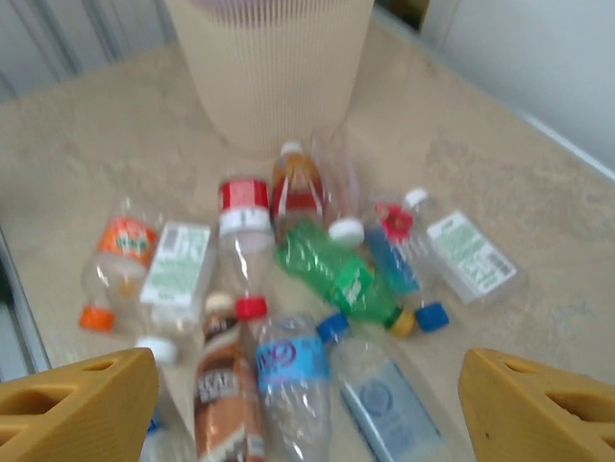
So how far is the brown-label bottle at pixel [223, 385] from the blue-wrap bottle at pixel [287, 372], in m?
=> Around 0.057m.
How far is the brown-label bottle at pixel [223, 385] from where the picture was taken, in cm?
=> Approximately 32.4cm.
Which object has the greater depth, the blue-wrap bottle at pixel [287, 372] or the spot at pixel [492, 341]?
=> The spot at pixel [492, 341] is the farther one.
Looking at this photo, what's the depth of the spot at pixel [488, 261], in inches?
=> Somewhere near 16.2in.
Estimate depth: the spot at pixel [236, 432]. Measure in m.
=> It's 0.303m away.
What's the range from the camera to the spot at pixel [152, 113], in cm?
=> It's 58.3cm away.
